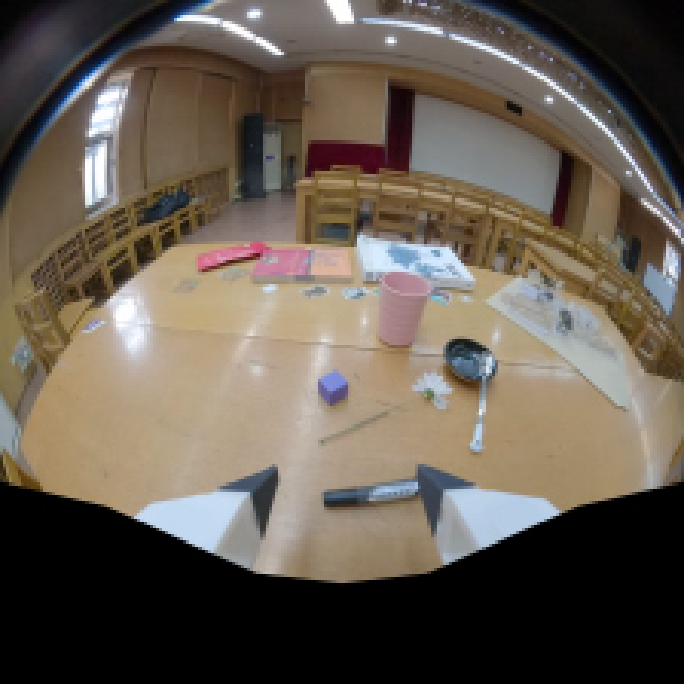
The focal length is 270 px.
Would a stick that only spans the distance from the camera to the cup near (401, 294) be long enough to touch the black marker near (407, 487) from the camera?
Yes
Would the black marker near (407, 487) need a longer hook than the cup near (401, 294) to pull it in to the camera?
No
